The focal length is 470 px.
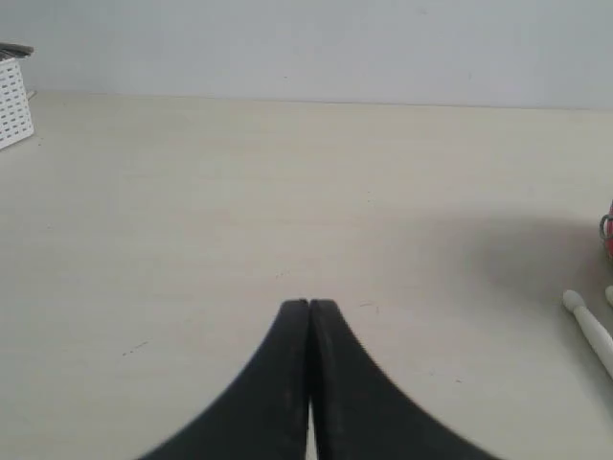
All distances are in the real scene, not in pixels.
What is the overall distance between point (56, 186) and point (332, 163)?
287 millimetres

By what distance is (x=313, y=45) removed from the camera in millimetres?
627

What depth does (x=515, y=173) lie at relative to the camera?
1.717 feet

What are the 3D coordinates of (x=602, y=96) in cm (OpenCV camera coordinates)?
(41.6, -15.7, 66.3)

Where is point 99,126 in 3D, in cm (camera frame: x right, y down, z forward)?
(-25.4, -10.1, 58.9)

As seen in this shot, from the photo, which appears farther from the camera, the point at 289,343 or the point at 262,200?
the point at 262,200

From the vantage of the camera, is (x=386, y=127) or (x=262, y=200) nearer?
(x=262, y=200)

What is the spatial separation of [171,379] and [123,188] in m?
0.240

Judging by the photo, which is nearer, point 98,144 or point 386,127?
point 98,144

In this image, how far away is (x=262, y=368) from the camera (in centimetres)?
8.4

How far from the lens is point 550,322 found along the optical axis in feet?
1.143

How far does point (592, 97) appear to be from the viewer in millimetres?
665

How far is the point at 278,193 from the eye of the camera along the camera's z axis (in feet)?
1.573

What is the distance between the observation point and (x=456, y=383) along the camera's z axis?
0.304m

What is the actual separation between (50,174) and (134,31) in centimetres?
23.7

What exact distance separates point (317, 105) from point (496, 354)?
43.4 centimetres

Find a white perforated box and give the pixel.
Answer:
[12,96]

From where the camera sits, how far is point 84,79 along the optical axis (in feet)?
2.164
